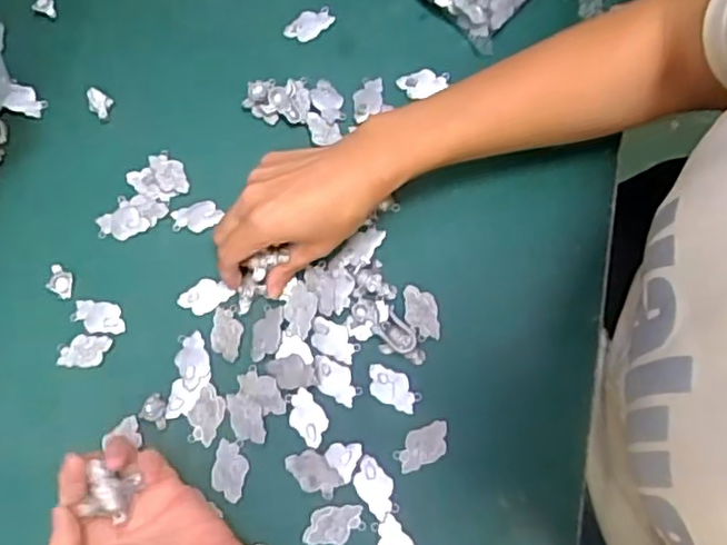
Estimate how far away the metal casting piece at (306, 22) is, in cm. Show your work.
Edge pixels: (287, 38), (327, 7)
Actual span ≈ 4.0 cm
Span in the image = √((327 - 287)² + (38 - 7)²) = 51 px
Focal length ≈ 690 px
Depth = focal length · actual span / span in the image = 690 · 4.0 / 51 = 54.1 cm
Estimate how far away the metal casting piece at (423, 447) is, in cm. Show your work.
Edge pixels: (393, 456), (447, 430)
Actual span ≈ 3.7 cm
Span in the image = √((447 - 393)² + (456 - 430)²) = 60 px
Depth = focal length · actual span / span in the image = 690 · 3.7 / 60 = 42.5 cm
